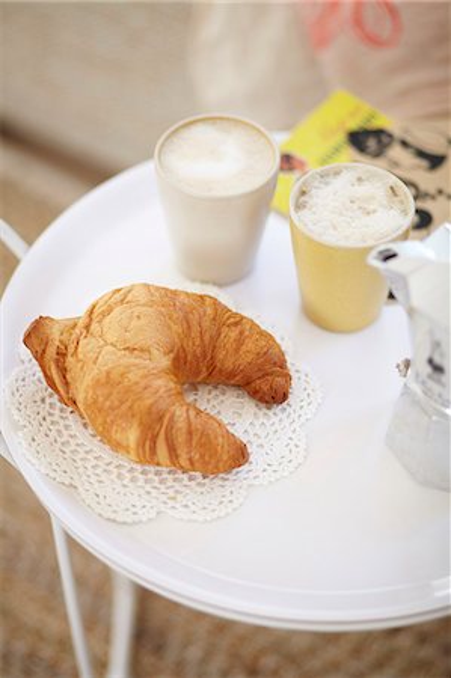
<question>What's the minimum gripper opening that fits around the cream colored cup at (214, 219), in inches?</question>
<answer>2.5 inches.</answer>
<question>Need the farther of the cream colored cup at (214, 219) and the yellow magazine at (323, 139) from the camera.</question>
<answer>The yellow magazine.</answer>
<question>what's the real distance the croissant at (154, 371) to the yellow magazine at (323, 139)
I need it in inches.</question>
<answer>11.8 inches.</answer>
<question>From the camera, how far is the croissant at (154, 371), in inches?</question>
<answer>30.9 inches.</answer>
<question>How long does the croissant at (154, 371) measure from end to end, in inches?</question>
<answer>6.2 inches.</answer>
